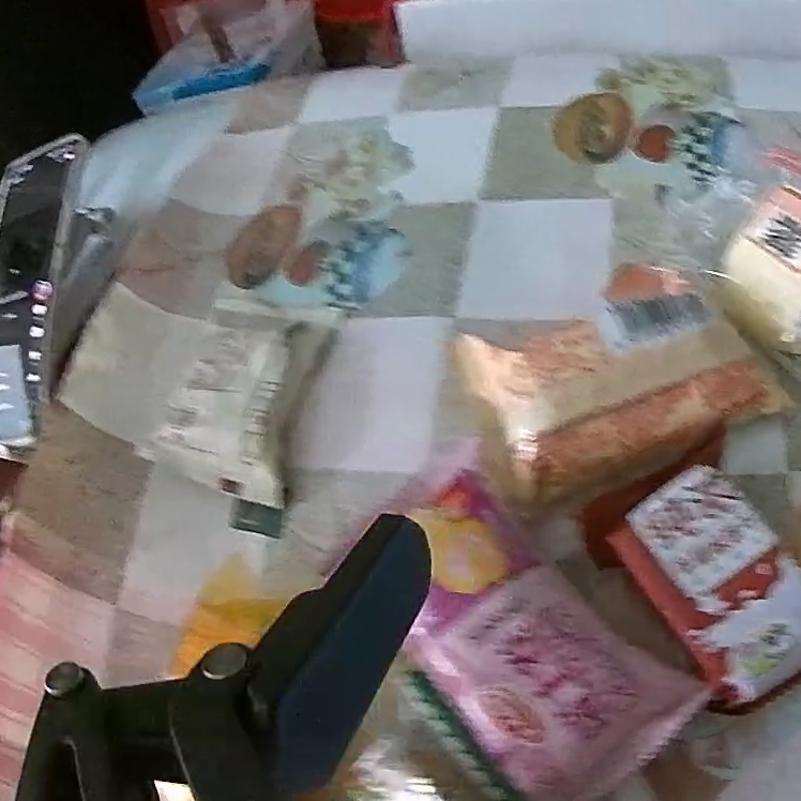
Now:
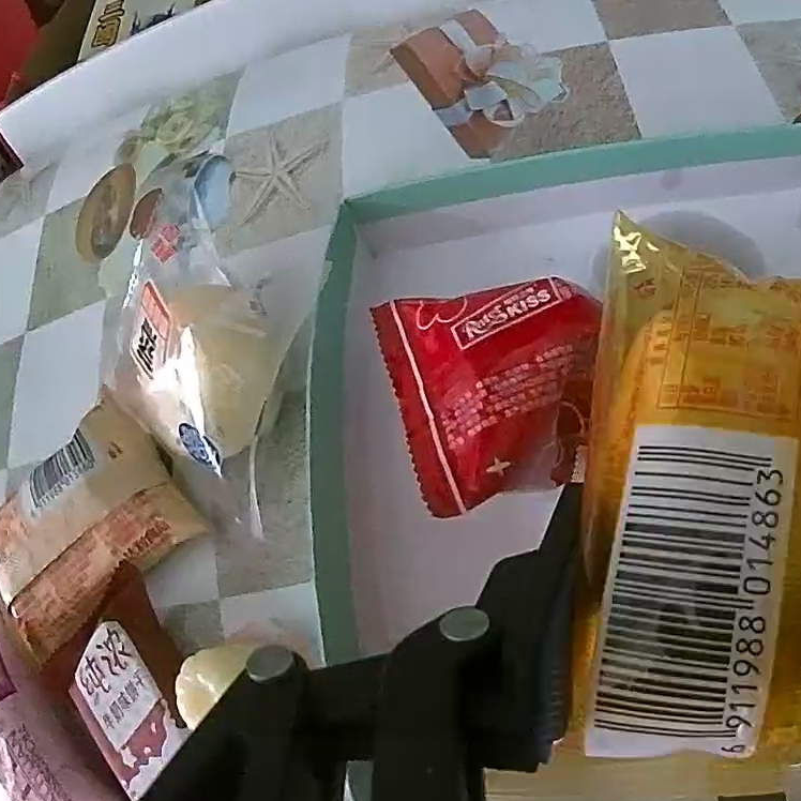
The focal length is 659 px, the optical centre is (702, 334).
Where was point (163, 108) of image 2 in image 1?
[640, 61]
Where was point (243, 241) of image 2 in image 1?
hidden
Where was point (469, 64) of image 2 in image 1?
out of view
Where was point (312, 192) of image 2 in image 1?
out of view
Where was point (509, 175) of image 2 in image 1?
out of view
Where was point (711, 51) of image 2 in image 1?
out of view
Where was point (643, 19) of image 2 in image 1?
out of view
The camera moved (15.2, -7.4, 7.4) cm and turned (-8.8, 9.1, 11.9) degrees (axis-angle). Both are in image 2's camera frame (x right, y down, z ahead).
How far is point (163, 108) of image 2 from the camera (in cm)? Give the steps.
In image 1: (640, 61)
Lens distortion: too large to triangulate
Depth ≈ 23.7 cm
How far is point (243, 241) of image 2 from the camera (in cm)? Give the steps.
In image 1: hidden, so can't triangulate
Depth ≈ 21.4 cm
